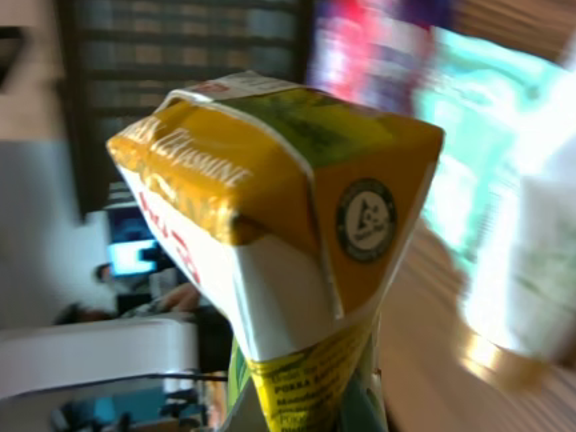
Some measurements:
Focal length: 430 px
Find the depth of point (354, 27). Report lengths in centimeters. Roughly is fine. 28 cm
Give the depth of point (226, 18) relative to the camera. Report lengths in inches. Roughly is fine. 17 in
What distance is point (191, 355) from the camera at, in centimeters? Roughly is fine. 45 cm
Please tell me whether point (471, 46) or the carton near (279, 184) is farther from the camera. point (471, 46)
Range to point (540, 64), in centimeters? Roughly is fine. 20 cm
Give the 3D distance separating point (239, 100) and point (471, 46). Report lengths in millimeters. 206 mm
